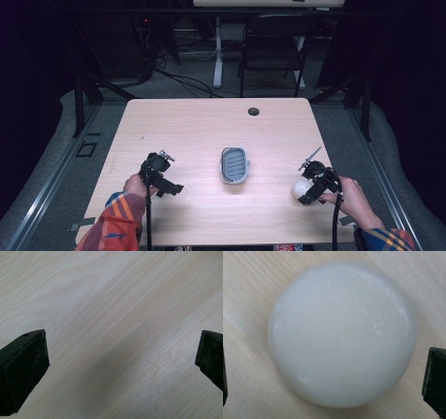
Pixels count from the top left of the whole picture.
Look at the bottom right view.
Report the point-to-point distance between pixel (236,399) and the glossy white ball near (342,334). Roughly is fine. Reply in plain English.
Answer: Close to 3in.
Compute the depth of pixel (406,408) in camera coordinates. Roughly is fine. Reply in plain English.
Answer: It's about 6in away.
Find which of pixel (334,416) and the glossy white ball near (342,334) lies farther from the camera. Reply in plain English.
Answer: That's pixel (334,416).
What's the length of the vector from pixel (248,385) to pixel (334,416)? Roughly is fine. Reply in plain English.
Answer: My estimate is 2in.
